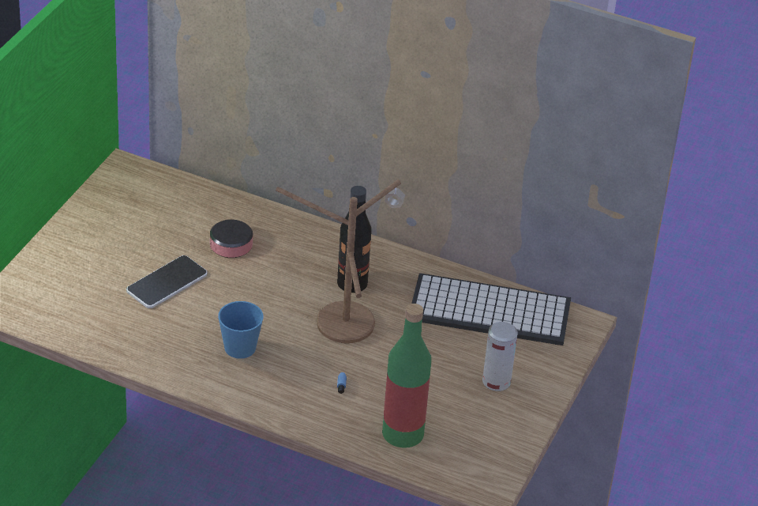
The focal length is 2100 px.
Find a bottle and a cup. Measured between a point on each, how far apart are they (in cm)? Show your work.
Bottle: at (407, 384), depth ≈ 367.6 cm
Cup: at (240, 328), depth ≈ 396.0 cm
Difference in the image plane ≈ 32.4 cm
Depth difference = 396.0 - 367.6 = 28.4 cm
Straight-line distance = √(difference in the image plane² + depth difference²) = √(32.4² + 28.4²) = 43.1 cm
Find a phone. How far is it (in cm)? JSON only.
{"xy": [166, 281], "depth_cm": 407.0}
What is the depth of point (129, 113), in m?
5.836
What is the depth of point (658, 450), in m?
4.960
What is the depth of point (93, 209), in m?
4.234
